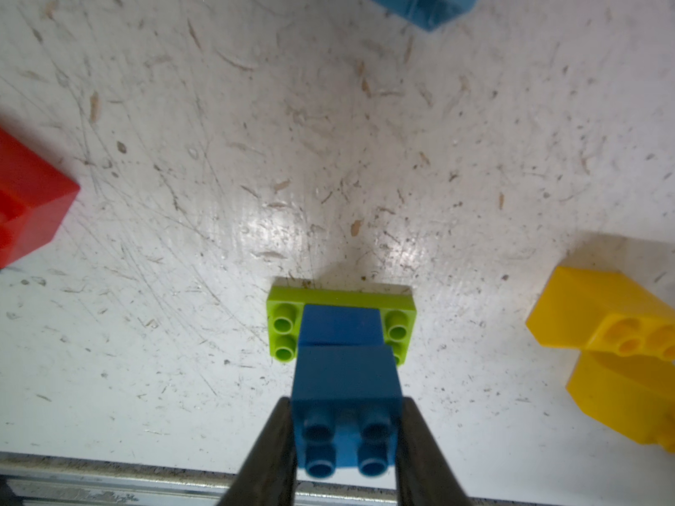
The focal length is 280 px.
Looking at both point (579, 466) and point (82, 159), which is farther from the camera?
point (579, 466)

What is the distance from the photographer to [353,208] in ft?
0.346

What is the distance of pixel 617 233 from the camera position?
10.7 cm

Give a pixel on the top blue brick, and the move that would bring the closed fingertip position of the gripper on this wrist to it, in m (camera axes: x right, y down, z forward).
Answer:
(347, 385), offset (0.000, -0.014, -0.013)

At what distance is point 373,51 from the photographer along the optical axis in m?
0.082

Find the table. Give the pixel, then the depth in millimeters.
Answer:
(336, 154), 96 millimeters

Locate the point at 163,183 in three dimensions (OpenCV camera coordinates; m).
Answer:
(-0.062, -0.023, 0.103)

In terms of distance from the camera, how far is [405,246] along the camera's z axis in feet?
0.369

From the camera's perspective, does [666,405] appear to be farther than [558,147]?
Yes

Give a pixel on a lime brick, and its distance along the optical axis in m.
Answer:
(338, 297), 0.120 m

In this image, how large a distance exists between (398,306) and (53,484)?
0.280 metres

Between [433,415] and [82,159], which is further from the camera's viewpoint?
[433,415]

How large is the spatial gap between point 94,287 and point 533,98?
0.183 meters

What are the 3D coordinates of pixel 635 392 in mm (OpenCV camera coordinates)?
(133, 58, 121)

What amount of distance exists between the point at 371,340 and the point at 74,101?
12.2 cm

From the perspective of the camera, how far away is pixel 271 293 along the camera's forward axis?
0.120 m

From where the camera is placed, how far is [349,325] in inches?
4.22

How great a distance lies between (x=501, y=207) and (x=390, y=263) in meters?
0.046

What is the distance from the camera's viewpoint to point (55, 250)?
119 mm

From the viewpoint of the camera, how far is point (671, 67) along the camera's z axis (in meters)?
0.081
